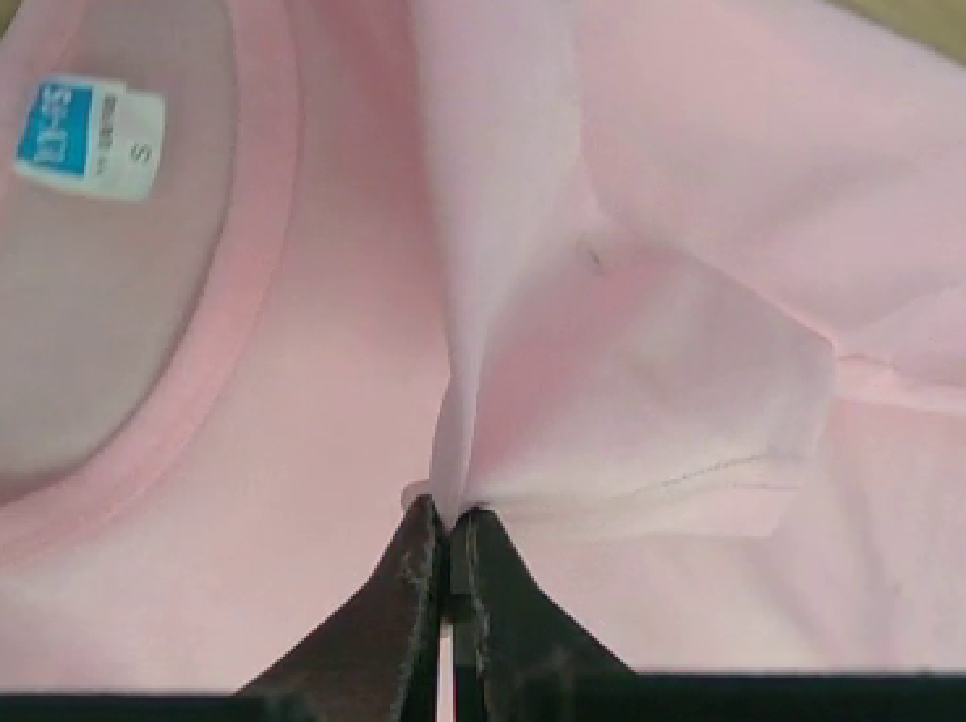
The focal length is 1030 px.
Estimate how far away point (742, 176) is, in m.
0.297
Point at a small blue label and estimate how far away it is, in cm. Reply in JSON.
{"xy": [58, 121], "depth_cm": 22.0}
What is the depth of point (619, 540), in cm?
30.0
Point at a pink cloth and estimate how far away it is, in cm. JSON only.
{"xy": [825, 362], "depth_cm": 31.7}
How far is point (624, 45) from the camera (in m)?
0.274
